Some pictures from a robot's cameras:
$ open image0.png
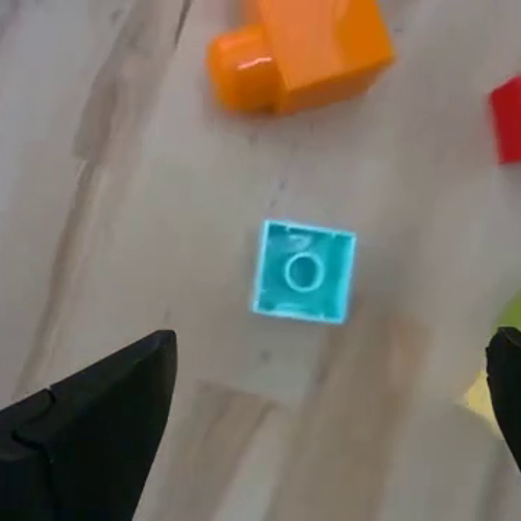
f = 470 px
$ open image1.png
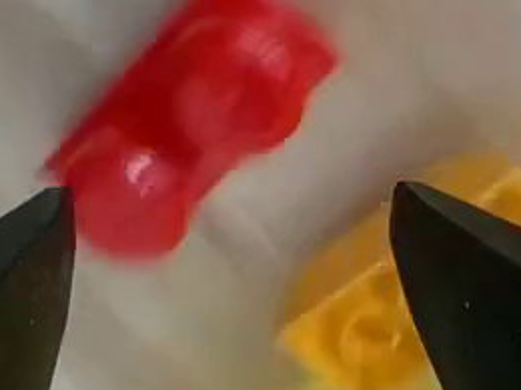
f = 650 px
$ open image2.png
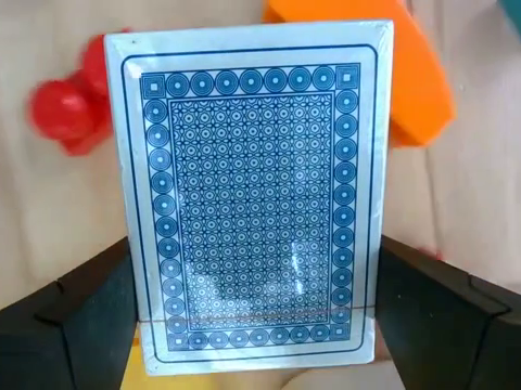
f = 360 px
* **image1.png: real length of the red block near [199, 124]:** 6.9 cm
